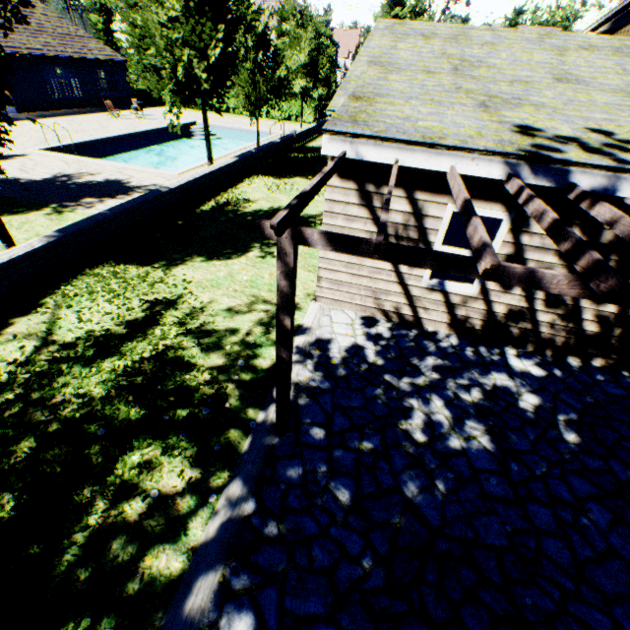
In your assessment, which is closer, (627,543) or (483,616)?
(483,616)

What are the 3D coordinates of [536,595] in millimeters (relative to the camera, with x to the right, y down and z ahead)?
(2316, 2922, 3287)

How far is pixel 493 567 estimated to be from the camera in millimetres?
3445

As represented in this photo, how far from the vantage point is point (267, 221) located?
278 cm

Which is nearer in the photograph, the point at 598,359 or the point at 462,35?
the point at 598,359

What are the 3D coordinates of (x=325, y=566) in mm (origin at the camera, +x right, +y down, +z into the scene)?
(109, 2660, 3332)

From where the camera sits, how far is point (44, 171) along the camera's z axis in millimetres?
12883

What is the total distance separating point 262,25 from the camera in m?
15.2

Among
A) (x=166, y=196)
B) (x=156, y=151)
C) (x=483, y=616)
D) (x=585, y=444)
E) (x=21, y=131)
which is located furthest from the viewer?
(x=156, y=151)

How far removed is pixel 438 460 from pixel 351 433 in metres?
1.23

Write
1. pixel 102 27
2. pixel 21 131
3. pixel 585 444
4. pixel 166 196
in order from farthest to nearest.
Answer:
pixel 102 27 > pixel 21 131 > pixel 166 196 > pixel 585 444

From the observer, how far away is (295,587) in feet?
10.4

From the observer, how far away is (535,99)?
21.3 feet

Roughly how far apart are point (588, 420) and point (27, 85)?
117ft

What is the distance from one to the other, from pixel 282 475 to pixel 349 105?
19.9 ft

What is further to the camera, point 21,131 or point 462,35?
point 21,131

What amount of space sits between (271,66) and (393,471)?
19.4 metres

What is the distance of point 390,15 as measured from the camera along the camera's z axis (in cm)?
2262

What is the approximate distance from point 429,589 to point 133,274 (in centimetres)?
788

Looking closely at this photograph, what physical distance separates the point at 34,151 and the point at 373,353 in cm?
1917

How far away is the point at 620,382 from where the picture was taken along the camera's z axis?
5.89 m

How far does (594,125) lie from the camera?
5340 millimetres

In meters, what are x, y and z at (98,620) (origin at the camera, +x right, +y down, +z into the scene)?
(-1.97, 2.79, 2.88)
